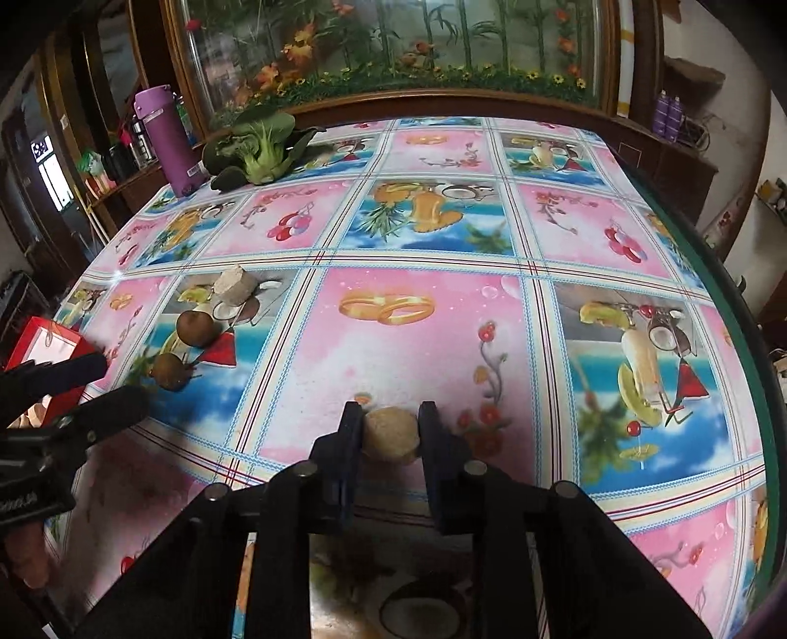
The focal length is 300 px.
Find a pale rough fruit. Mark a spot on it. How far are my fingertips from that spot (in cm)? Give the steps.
Where the fingertips would meet: pixel (392, 416), depth: about 12.9 cm
Pale rough fruit: pixel (392, 438), depth: about 10.8 cm
Ahead = object depth - fingertip depth = 10.8 - 12.9 = -2.1 cm
Right of the fingertips: about 0.0 cm
Down from the fingertips: about 0.3 cm
Straight-line distance = sqrt(ahead^2 + right^2 + down^2) = sqrt((-2.1)^2 + 0.0^2 + 0.3^2) = 2.1 cm
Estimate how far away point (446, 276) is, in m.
0.176
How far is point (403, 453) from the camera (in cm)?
10.7
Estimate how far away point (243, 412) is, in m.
0.135
